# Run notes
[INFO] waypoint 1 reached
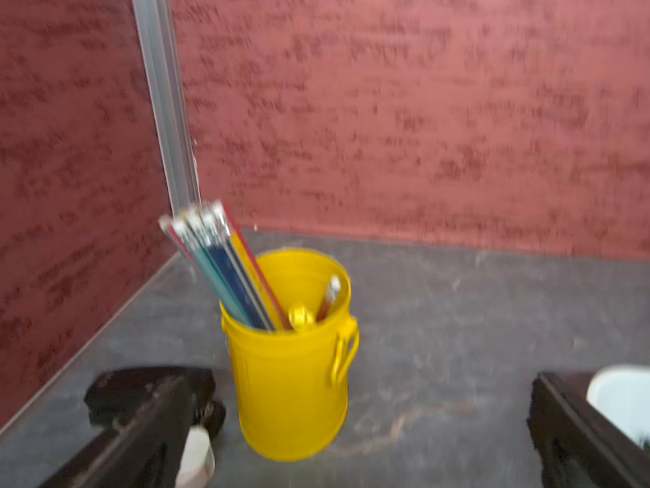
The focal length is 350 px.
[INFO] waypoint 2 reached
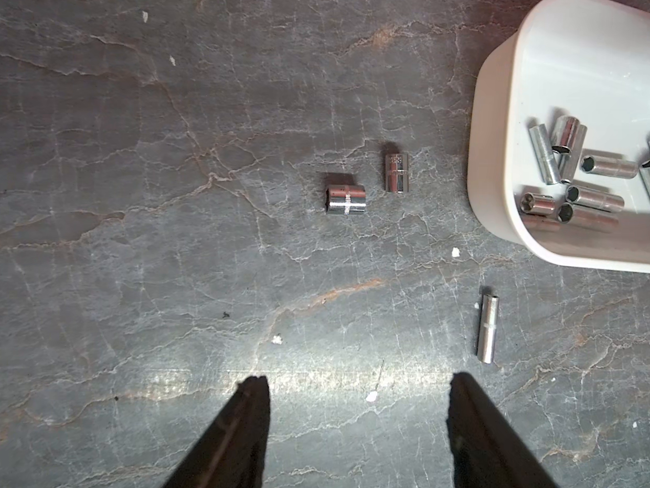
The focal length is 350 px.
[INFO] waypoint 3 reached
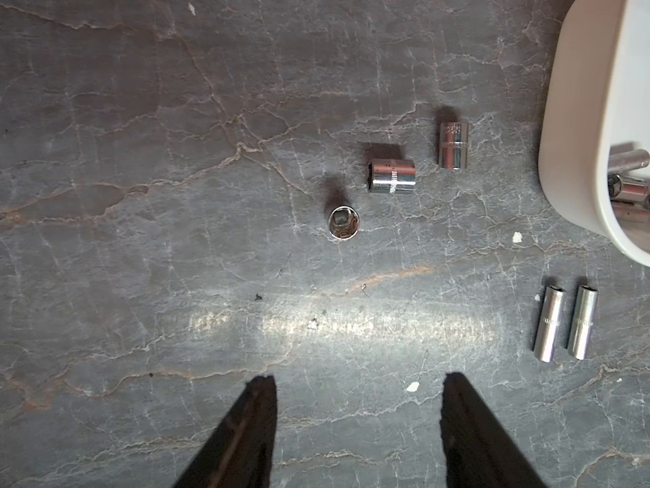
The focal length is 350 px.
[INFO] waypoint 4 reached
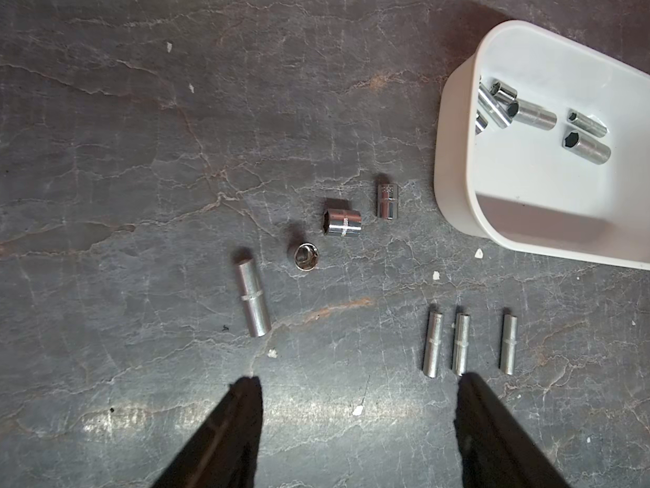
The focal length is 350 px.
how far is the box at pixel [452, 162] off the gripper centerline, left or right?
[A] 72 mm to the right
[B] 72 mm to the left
A

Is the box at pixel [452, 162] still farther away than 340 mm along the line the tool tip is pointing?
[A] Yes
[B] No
B

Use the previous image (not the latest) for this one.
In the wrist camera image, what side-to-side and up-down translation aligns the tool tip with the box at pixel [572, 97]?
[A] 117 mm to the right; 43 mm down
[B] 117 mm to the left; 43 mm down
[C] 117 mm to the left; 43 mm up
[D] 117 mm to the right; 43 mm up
D

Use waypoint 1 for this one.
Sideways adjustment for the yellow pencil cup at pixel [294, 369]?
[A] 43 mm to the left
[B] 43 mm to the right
A

